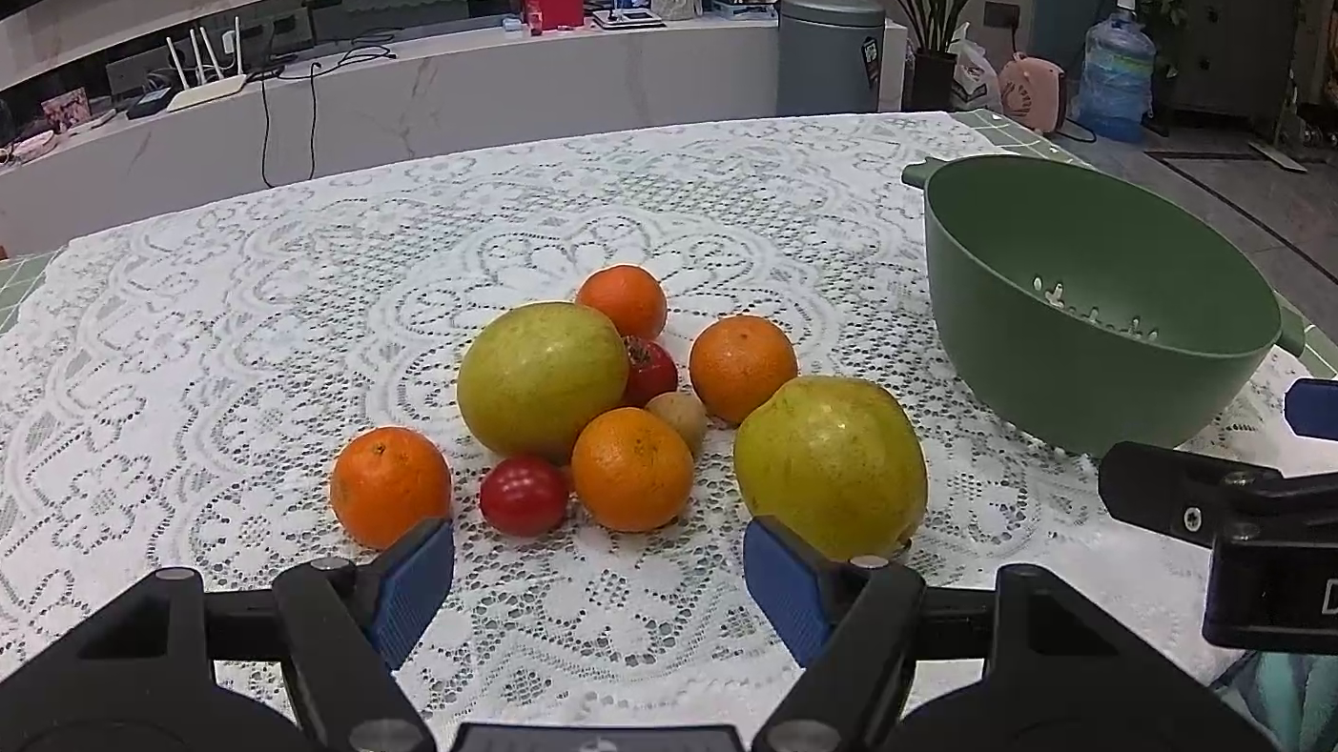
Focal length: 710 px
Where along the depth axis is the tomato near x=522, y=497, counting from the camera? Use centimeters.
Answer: about 25.5 cm
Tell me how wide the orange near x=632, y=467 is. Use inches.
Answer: about 1.7 in
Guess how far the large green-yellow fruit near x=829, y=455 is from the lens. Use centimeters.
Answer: about 21.7 cm
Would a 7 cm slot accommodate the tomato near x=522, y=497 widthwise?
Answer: yep
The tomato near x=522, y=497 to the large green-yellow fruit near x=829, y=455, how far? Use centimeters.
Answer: about 10.9 cm
